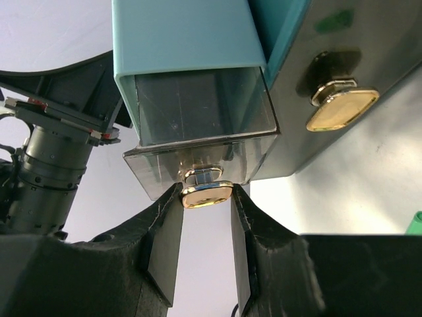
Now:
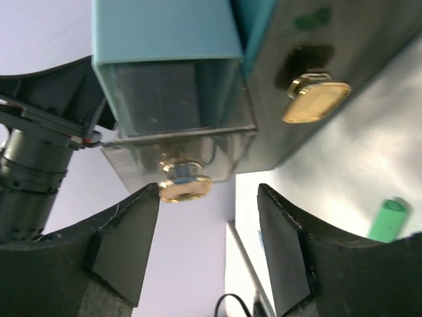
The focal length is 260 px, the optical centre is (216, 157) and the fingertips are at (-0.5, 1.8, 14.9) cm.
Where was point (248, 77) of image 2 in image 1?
[271, 84]
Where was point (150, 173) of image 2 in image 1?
[170, 179]
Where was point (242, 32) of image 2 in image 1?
[264, 39]
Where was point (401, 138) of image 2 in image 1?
out of view
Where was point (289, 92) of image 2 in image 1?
[313, 100]
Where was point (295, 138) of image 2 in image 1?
[315, 144]
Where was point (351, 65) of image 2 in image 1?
[379, 70]
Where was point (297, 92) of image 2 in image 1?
[321, 100]
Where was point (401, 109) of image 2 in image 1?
out of view
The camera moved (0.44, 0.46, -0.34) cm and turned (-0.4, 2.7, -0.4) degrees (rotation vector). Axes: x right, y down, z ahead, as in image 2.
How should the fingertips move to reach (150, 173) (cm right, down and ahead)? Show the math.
Match in image 1: (170, 179)
Lens distortion: small
Without the rotation = (170, 179) rotated by (0.4, -2.7, 0.4) degrees = (157, 177)
Disparity in x = 157 − 150 = 7 px, too small to triangulate
Depth by eye ≈ 14.1 cm
Right of the camera = (x − centre x) × depth / focal length = (150 − 216) × 14.1 / 260 = -3.6 cm
Down from the camera = (y − centre y) × depth / focal length = (173 − 157) × 14.1 / 260 = 0.9 cm
From the fingertips = (right, down, depth) − fingertips = (-3.6, 0.9, 14.1) − (-0.5, 1.8, 14.9) = (-3.1, -0.9, -0.8) cm
If I closed now, would that point be between the fingertips? maybe
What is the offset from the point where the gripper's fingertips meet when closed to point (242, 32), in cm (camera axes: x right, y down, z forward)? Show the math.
Match in image 1: (264, 39)
Lens distortion: small
Without the rotation = (264, 39) rotated by (0.4, -2.7, 0.4) degrees = (252, 38)
Disparity in x = 252 − 242 = 10 px
Pixels from centre = 252 − 216 = 36 px
Depth = (focal length × move right − pixels from centre × move ahead) / disparity = (260 × 0.44 − 36 × (-0.34)) / 10 = (114.4 − (-12.24)) / 10 = 126.64 / 10 = 12.7 cm
Right of the camera = (x − centre x) × depth / focal length = (242 − 216) × 12.7 / 260 = 1.3 cm
Down from the camera = (y − centre y) × depth / focal length = (32 − 157) × 12.7 / 260 = -6.1 cm
From the fingertips = (right, down, depth) − fingertips = (1.3, -6.1, 12.7) − (-0.5, 1.8, 14.9) = (1.8, -7.9, -2.2) cm
If I closed now, would that point be between the fingertips? no
